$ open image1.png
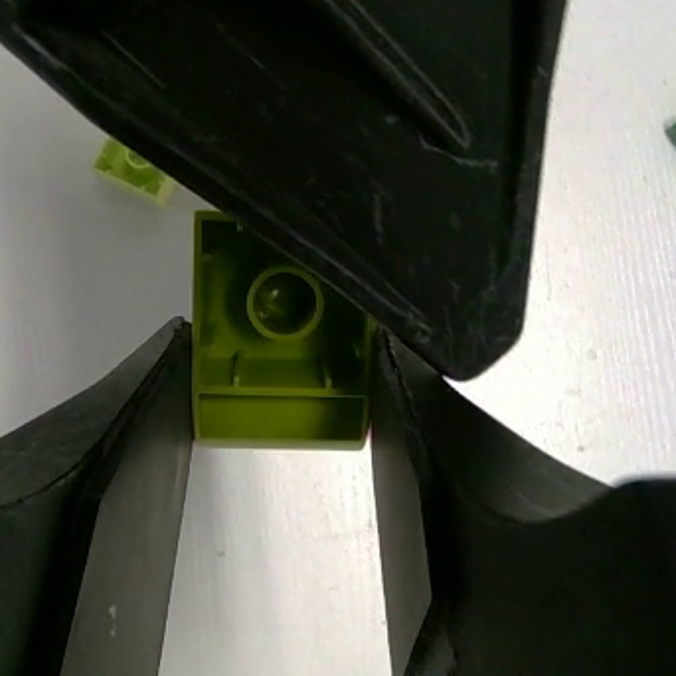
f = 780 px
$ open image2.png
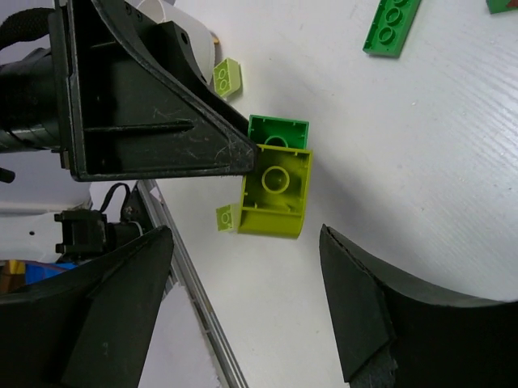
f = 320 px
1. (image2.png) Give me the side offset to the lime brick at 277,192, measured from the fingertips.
0.015 metres right.
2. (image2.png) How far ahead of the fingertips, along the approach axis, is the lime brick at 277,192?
0.016 metres.
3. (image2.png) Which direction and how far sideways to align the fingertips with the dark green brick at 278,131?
0.016 metres right.
